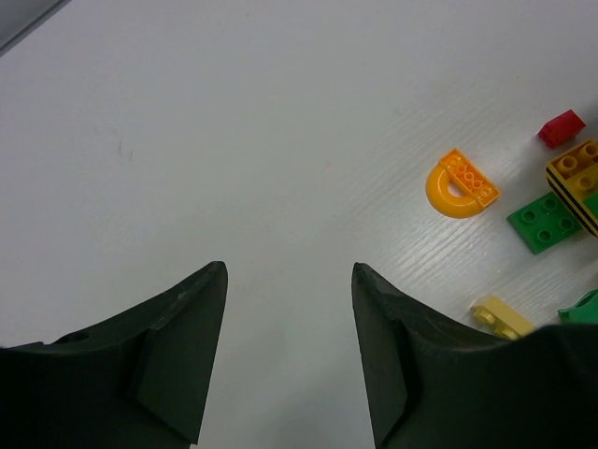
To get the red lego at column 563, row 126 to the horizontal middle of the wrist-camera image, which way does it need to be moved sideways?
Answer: left
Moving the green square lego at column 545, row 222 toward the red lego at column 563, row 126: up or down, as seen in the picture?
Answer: up
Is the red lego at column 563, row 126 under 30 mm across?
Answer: yep
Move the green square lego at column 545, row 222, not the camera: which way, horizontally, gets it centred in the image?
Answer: left
